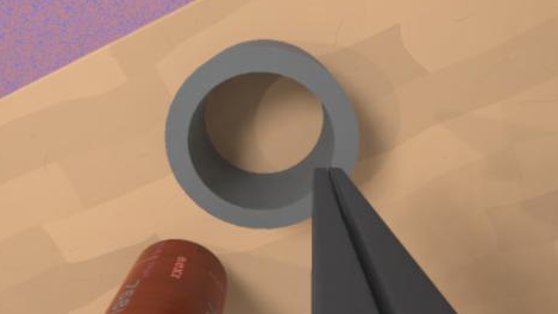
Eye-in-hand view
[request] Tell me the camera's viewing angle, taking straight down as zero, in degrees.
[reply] 22
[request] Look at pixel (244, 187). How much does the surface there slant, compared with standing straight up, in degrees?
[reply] 0
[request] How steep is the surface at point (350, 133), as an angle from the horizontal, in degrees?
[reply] 0
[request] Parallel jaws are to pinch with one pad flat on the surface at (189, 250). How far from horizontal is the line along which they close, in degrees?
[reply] 1
